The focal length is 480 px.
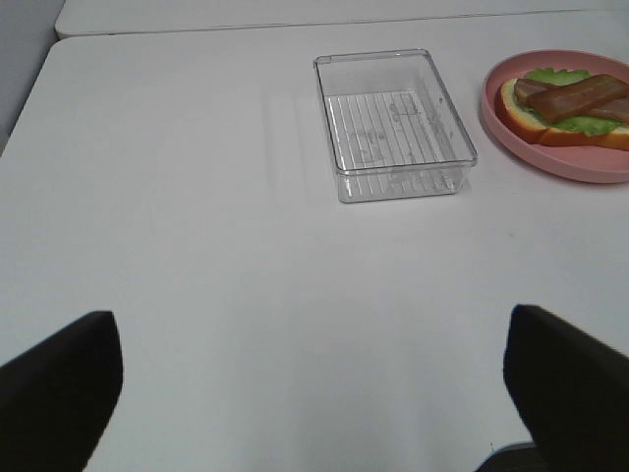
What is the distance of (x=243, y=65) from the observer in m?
0.63

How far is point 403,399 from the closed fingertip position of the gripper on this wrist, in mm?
264

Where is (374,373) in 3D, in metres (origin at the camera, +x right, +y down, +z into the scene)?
(0.047, 0.120, 0.367)

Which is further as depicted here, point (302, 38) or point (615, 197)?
point (302, 38)

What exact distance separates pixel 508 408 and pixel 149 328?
278mm

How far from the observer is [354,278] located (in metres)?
0.42

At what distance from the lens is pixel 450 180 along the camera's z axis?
0.47 meters

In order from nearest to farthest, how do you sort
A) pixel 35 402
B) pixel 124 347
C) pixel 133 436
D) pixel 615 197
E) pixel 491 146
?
pixel 35 402 < pixel 133 436 < pixel 124 347 < pixel 615 197 < pixel 491 146

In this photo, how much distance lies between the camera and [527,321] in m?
0.11

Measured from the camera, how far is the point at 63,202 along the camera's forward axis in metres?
0.48

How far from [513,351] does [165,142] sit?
48.0 cm

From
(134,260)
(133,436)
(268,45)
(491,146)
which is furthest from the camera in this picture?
(268,45)

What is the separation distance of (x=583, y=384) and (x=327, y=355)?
0.30m

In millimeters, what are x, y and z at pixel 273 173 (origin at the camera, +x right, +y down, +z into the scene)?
(-41, -43, 504)

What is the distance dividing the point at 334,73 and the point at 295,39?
0.425 feet

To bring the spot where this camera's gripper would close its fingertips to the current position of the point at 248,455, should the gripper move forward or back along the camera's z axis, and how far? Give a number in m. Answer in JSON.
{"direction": "forward", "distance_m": 0.209}

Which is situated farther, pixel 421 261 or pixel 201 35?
pixel 201 35

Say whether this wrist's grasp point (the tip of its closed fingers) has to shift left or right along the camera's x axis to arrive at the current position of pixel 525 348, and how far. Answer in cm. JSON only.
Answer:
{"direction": "right", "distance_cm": 4.9}

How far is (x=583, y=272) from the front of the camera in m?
0.43

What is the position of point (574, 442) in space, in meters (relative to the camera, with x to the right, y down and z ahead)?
(0.051, 0.044, 0.095)

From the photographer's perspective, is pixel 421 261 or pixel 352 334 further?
pixel 421 261

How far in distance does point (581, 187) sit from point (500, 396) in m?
0.25

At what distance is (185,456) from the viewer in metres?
0.33

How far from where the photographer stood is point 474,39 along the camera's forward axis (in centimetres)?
67.0

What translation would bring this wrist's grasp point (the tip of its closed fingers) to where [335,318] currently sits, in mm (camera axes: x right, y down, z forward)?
(19, 53, 276)

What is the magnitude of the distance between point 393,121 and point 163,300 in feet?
1.05

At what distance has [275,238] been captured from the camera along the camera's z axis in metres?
0.45
